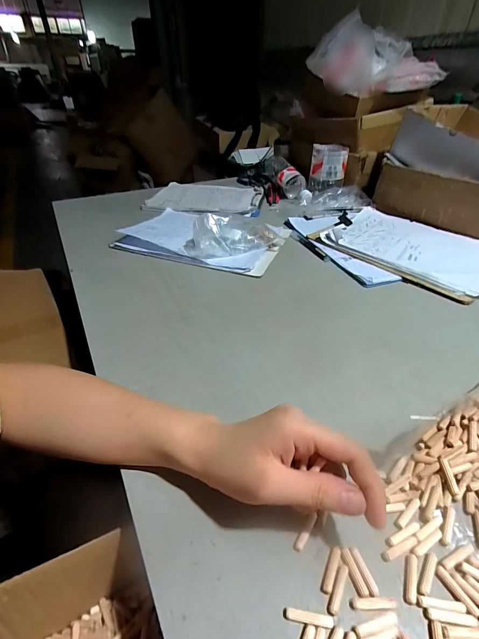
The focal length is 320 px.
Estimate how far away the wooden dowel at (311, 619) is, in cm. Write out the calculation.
Endpoints: (283, 612), (334, 623)
True span ~ 3.4 cm
Span in the image = sqrt((334 - 283)**2 + (623 - 612)**2) = 52 px
Depth = focal length * true span / span in the image = 320 * 3.4 / 52 = 20.9 cm
